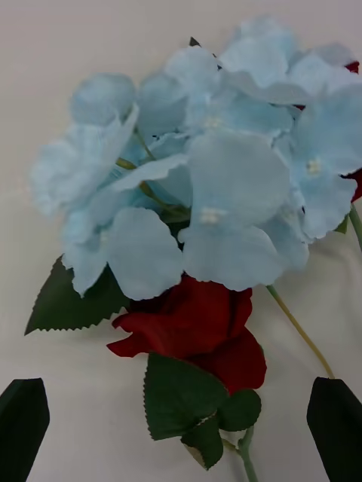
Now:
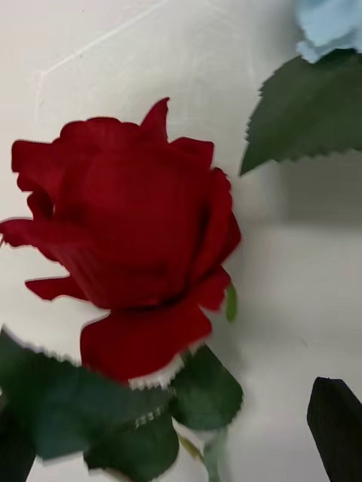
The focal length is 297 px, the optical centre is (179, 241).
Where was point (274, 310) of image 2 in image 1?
[89, 403]
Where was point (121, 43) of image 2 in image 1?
out of view
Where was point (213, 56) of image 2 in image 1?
[34, 234]
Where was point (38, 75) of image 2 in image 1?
out of view
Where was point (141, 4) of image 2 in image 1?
out of view
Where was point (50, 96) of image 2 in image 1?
out of view
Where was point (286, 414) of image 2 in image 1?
[105, 476]
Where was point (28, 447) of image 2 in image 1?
on the gripper
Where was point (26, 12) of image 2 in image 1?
out of view
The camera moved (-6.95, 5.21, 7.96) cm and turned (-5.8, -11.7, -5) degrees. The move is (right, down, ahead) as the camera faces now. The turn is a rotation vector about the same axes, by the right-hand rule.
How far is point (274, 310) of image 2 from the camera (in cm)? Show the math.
Same point in image 1: (89, 403)
Lens distortion: small
With the camera's turn undone = (89, 403) rotated by (5.8, 11.7, 5) degrees = (144, 355)
Shift in x = 144 - 274 = -130 px
Pixels from centre = 144 - 179 = -35 px
Depth = (focal length * move right - pixels from centre * move ahead) / shift = (297 * (-6.95) - (-35) * 7.96) / (-130) = (-2064.15 - (-278.6)) / (-130) = -1785.55 / (-130) = 13.7 cm
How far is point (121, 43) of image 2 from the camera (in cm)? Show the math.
Same point in image 1: out of view, so can't triangulate
Estimated depth: about 13.8 cm
